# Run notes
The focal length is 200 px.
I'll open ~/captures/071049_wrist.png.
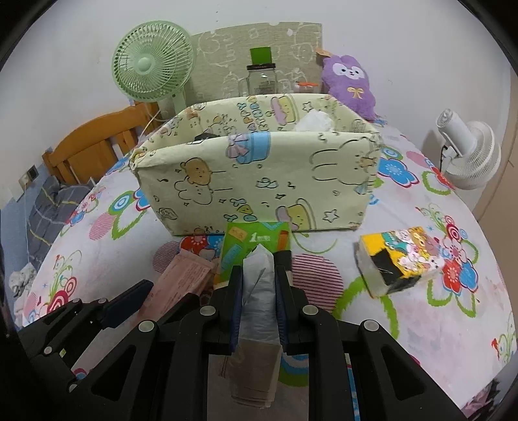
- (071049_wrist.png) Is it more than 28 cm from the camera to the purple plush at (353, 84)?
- yes
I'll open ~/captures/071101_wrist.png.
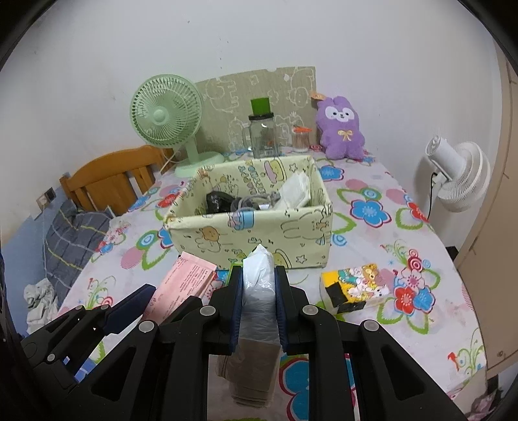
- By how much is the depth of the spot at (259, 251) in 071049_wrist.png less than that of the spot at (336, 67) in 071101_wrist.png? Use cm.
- 33.9 cm
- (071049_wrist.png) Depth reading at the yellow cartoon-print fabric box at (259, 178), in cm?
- 13.9 cm
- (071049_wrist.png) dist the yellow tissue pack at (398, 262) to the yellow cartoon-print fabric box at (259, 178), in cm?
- 12.4 cm
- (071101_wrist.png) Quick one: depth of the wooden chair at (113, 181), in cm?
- 79.1 cm
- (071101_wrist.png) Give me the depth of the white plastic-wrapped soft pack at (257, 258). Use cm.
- 11.6 cm
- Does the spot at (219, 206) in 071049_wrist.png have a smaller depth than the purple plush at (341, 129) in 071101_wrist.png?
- yes
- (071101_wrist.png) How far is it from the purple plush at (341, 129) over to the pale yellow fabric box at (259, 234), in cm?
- 44.9 cm
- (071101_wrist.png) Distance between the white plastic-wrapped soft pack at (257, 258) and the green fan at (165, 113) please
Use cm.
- 47.4 cm
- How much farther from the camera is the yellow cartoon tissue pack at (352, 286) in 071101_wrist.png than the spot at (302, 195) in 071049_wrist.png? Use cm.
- 4.7 cm
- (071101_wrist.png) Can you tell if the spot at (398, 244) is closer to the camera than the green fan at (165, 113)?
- yes
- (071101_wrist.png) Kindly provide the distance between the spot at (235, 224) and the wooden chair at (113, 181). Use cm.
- 93.0 cm
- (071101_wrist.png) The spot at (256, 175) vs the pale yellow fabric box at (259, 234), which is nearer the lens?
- the pale yellow fabric box at (259, 234)
